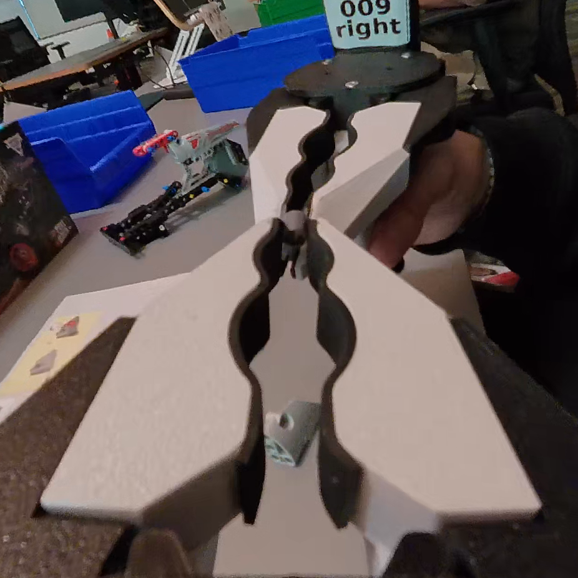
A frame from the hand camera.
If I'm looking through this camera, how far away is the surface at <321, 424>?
7.6 cm.
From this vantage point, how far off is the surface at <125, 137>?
79.8 cm.
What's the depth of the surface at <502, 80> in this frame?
113.4 cm.
